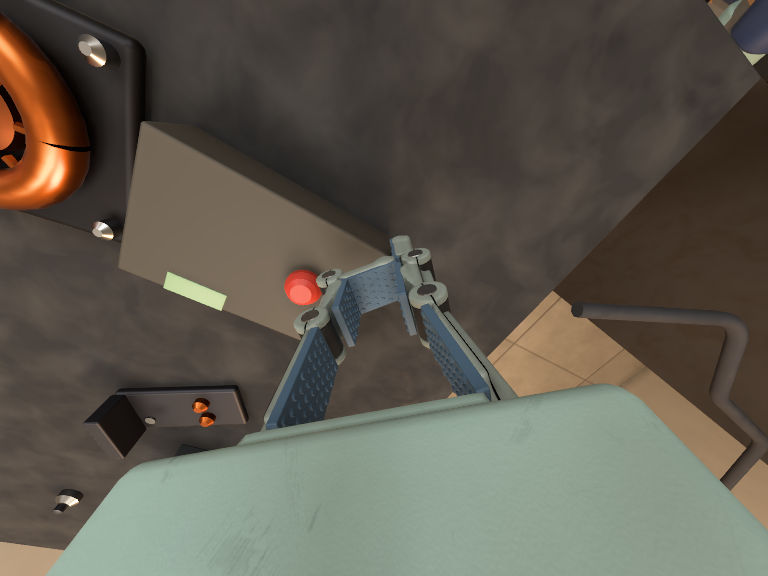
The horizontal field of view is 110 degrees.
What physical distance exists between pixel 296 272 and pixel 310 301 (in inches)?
0.86

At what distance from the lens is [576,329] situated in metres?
1.22

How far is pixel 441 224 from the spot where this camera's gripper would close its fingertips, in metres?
0.09

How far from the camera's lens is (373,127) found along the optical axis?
195mm

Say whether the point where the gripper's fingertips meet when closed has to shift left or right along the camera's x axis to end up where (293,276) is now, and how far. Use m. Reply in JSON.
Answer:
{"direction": "left", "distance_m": 0.062}

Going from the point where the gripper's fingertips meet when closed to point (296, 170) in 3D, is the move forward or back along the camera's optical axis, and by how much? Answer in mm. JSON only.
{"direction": "forward", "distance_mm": 36}

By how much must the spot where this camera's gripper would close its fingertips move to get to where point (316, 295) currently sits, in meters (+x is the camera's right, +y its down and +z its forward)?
(-0.048, 0.017, 0.018)

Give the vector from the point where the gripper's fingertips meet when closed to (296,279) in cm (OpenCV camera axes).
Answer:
(-6.0, 0.6, 1.1)

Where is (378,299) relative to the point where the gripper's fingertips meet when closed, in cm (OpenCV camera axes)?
(-0.4, 1.8, -1.6)

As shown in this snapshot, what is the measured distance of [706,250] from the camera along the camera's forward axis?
0.62 m

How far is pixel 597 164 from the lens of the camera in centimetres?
21.4

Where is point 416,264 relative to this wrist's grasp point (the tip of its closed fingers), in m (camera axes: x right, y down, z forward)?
(0.016, -0.001, -0.030)

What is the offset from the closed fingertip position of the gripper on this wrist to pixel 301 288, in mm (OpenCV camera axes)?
(-56, 12, 12)

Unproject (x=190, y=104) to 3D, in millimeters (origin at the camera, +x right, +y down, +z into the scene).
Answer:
(-131, -124, 183)

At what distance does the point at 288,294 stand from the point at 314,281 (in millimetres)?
20

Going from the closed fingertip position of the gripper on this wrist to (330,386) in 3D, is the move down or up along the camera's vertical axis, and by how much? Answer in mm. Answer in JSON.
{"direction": "down", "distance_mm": 52}

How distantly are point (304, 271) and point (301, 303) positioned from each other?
22 mm

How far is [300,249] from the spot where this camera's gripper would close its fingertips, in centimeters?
6.1

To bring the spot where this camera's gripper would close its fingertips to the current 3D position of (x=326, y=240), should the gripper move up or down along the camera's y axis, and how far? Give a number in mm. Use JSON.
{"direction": "up", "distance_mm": 20}

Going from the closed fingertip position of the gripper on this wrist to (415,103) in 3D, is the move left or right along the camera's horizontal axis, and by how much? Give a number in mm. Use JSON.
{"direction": "right", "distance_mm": 21}
